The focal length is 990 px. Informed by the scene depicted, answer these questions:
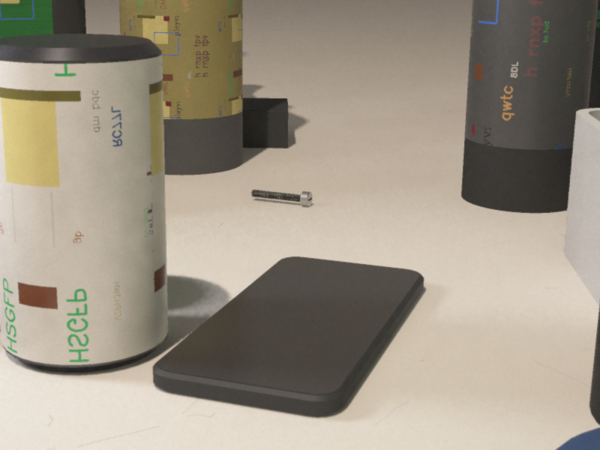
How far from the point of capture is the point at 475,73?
61.9cm

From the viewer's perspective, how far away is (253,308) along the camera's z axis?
42.4 centimetres

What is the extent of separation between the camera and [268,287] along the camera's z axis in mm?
450

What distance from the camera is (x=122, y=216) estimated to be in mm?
365

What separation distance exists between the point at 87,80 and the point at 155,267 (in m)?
0.08

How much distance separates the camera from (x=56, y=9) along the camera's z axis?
84.3 centimetres

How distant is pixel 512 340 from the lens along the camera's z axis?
416 mm

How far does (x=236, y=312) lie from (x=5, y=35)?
222 mm

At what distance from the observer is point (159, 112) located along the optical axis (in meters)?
0.38

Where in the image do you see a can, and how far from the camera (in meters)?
(82, 201), 0.356 meters

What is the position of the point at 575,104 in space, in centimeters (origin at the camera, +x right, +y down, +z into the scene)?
(16.8, -7.3, 60.6)

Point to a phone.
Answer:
(293,337)

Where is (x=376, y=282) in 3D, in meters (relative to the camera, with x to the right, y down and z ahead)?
(0.035, 0.027, 0.460)

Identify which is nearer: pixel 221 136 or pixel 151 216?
pixel 151 216

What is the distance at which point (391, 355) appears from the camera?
398 millimetres

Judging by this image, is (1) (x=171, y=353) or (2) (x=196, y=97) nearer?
(1) (x=171, y=353)

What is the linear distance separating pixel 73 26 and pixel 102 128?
0.54 metres

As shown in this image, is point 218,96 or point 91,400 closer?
point 91,400

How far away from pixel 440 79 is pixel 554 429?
3.104 feet

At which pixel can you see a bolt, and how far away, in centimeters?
[302, 199], 62.0 centimeters
